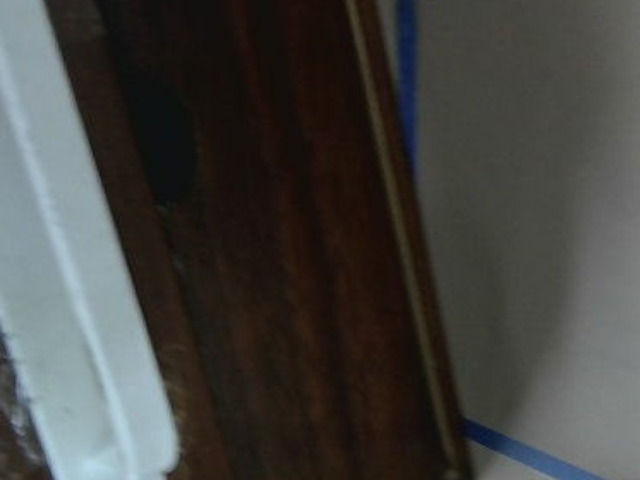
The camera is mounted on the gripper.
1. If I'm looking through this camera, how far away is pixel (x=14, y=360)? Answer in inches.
7.8 inches
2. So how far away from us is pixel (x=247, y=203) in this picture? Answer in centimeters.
25.8 centimeters
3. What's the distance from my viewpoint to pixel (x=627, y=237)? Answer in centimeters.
26.0 centimeters
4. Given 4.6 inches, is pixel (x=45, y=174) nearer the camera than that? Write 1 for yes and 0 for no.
0
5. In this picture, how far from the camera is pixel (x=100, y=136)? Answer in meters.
0.223 meters
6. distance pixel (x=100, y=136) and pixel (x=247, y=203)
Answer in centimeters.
5.4 centimeters
